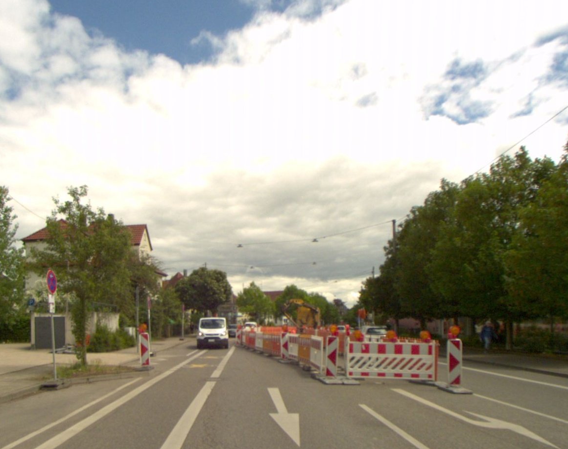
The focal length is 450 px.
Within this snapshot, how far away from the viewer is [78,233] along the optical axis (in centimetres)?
1299

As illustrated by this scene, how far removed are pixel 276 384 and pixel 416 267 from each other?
2108 cm

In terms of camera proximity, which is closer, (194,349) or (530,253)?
(530,253)

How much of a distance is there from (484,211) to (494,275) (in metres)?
6.47

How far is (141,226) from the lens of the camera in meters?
49.7

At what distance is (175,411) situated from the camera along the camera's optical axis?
25.4 feet

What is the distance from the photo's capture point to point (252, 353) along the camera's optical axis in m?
24.0

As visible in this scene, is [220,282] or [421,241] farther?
[220,282]

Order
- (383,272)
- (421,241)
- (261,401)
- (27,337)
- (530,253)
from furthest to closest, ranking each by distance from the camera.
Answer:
(383,272)
(421,241)
(27,337)
(530,253)
(261,401)

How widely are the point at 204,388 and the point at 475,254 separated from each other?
1795cm

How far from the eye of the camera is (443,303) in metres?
28.4

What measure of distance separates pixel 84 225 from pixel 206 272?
33030 millimetres

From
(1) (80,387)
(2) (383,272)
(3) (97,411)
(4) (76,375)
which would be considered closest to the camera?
(3) (97,411)

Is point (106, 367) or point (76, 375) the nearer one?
point (76, 375)

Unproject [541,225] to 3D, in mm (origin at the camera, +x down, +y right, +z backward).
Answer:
(293, 10299, -20434)

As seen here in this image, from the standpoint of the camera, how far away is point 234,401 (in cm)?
909

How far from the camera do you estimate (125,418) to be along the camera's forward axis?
7.10 meters

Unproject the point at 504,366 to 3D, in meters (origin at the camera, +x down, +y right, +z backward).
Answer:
(5.52, 8.29, -17.65)

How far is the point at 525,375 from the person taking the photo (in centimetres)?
1558

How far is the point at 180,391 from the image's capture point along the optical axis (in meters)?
10.2

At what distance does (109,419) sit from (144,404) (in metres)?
1.49

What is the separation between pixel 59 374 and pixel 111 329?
11.6 metres

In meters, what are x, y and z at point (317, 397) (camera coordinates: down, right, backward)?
(3.93, 0.73, -9.88)
